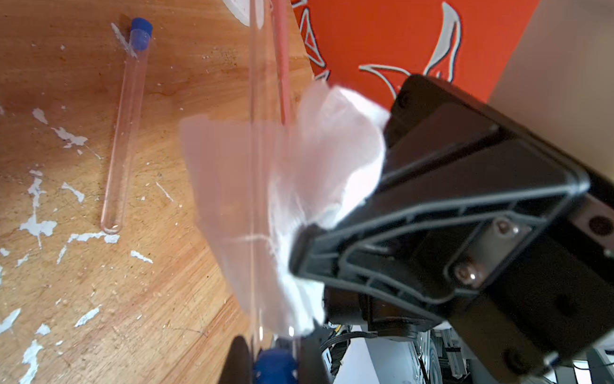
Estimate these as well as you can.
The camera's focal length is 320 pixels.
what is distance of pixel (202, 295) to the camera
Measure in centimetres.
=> about 26.7 centimetres
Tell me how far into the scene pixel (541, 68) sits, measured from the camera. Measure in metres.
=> about 0.120 metres
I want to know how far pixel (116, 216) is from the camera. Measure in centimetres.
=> about 20.9 centimetres
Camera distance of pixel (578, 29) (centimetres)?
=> about 10.9 centimetres
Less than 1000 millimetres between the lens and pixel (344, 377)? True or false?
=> true
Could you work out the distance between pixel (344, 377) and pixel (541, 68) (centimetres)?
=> about 45.5 centimetres
